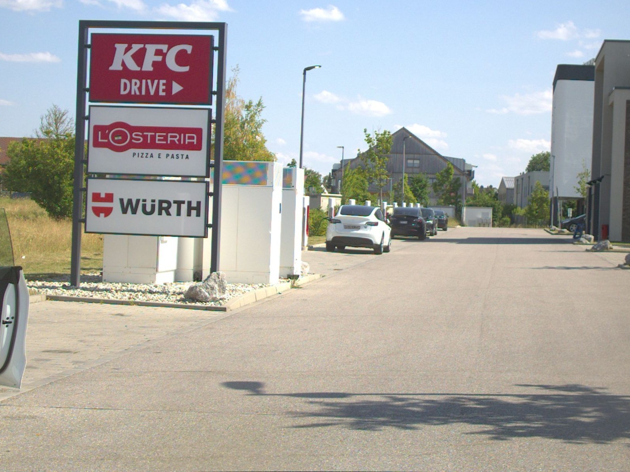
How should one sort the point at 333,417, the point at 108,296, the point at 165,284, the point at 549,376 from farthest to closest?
the point at 165,284
the point at 108,296
the point at 549,376
the point at 333,417

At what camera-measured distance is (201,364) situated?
13181mm

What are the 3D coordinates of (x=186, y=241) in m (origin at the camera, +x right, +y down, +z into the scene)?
(-2.31, 0.10, 24.32)

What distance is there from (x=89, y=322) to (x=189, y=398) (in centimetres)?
682

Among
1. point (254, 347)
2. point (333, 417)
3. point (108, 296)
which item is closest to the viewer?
point (333, 417)

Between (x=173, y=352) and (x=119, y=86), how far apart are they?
27.4 feet

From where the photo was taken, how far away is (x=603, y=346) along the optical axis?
15.4 metres

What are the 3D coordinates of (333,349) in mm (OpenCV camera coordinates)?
(201, 1240, 14784)

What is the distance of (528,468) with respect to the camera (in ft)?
26.6

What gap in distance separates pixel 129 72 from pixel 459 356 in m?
9.54

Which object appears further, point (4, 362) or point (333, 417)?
point (333, 417)

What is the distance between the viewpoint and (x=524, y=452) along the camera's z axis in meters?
8.67

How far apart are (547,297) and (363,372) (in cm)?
1080

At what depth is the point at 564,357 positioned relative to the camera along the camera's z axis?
46.8 ft

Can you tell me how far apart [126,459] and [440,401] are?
10.8 ft

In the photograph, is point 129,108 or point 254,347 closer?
point 254,347

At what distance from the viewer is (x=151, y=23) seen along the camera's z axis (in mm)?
21465

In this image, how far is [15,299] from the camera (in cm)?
914

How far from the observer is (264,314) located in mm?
19290

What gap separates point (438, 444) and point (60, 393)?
11.7 ft

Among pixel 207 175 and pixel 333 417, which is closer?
pixel 333 417

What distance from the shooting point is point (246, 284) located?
23724mm

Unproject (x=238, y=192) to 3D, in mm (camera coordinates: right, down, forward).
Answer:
(-1391, -796, 24511)
